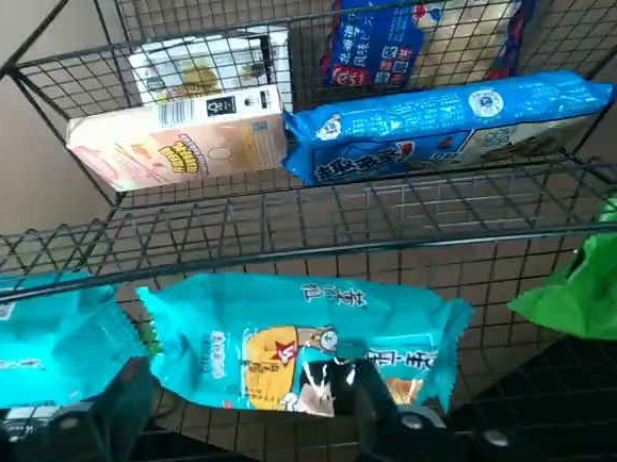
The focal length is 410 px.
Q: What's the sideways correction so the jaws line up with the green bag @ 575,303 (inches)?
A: Right by 4.4 in.
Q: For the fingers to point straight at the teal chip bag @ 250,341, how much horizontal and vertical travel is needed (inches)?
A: Left by 0.0 in / up by 0.6 in.
